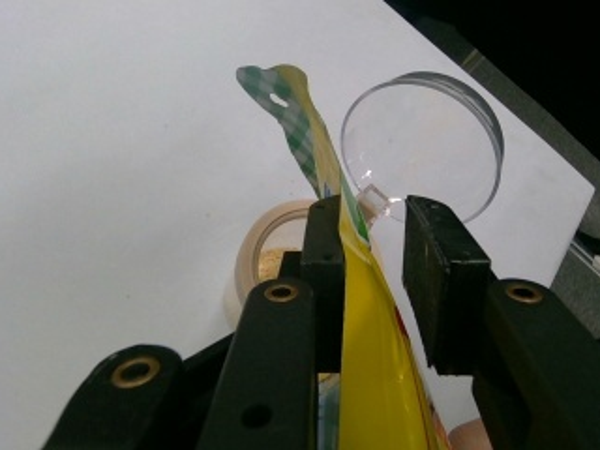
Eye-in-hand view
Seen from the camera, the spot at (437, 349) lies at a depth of 8.1 cm.
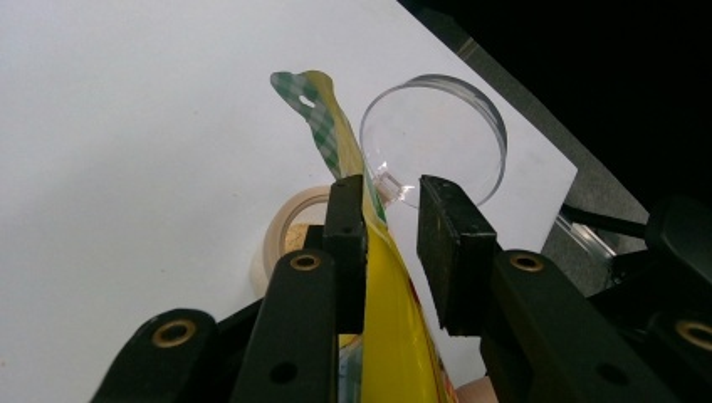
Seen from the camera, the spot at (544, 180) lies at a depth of 42.6 cm.
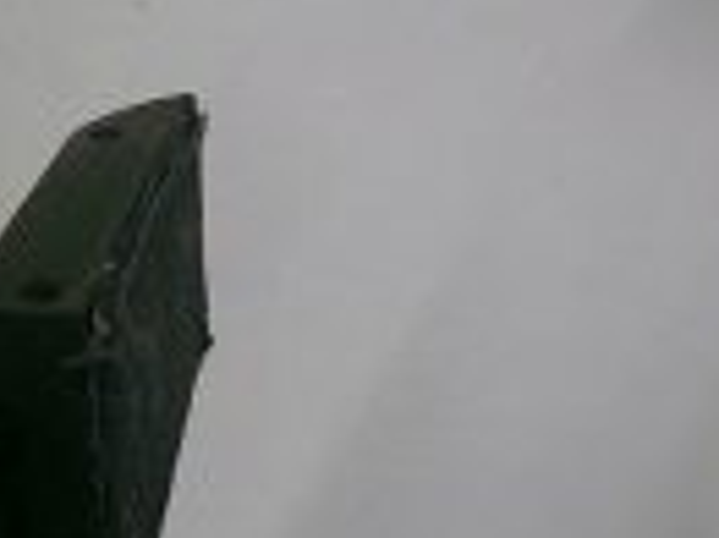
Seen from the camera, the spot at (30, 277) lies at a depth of 7.8 cm.
